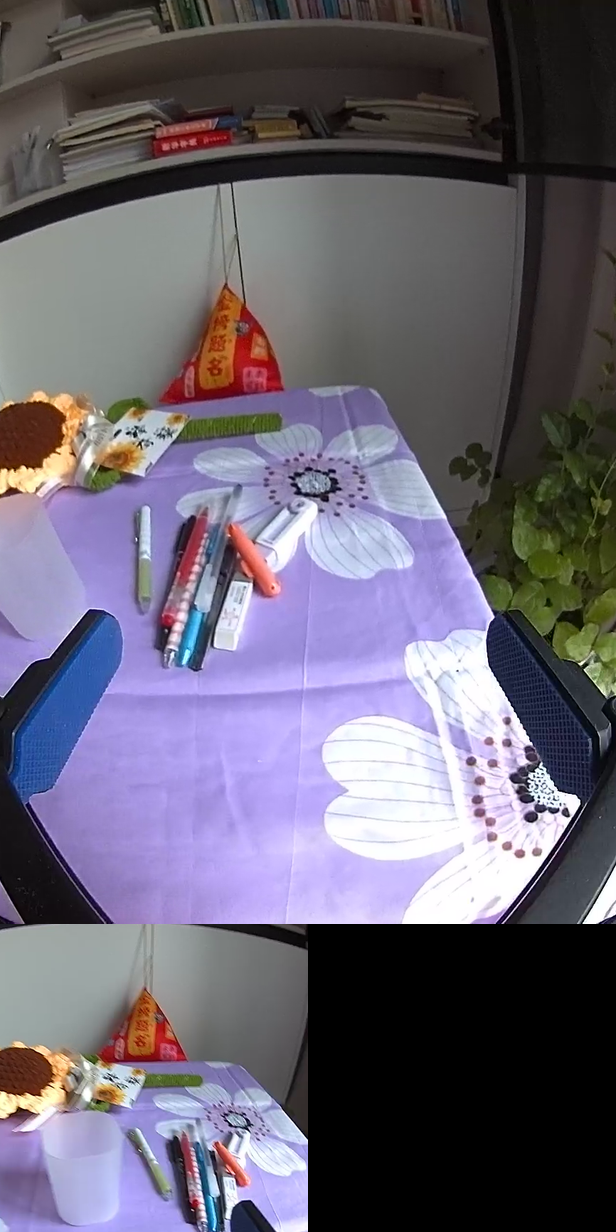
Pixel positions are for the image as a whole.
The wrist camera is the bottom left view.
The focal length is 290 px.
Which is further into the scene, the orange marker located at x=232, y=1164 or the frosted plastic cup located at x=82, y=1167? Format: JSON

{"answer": "orange marker"}

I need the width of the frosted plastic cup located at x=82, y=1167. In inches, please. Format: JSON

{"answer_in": 3}

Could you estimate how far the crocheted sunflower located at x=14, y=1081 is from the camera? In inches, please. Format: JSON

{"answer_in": 16}

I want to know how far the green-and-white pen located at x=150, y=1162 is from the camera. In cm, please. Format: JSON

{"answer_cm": 36}

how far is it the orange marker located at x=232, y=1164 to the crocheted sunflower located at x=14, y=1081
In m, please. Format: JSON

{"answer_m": 0.33}

